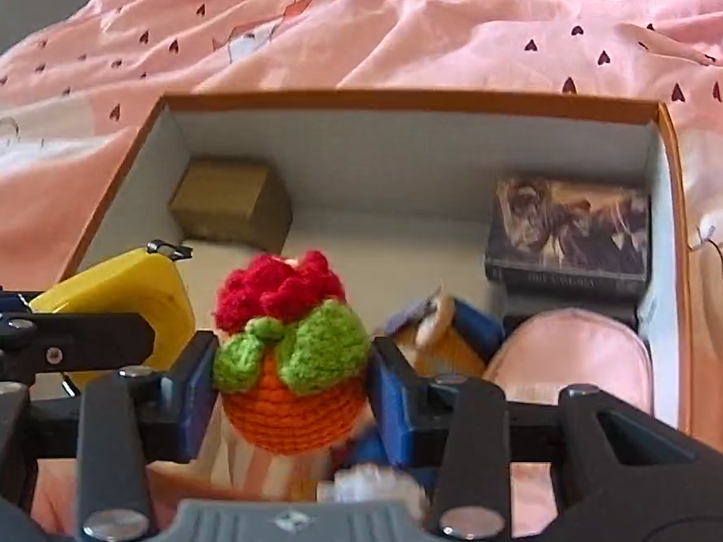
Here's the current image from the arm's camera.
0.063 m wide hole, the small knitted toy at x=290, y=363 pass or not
Yes.
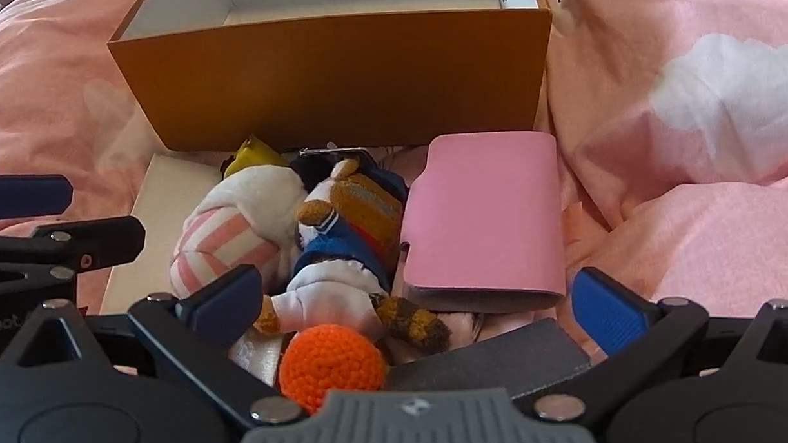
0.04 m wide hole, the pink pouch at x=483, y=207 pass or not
No.
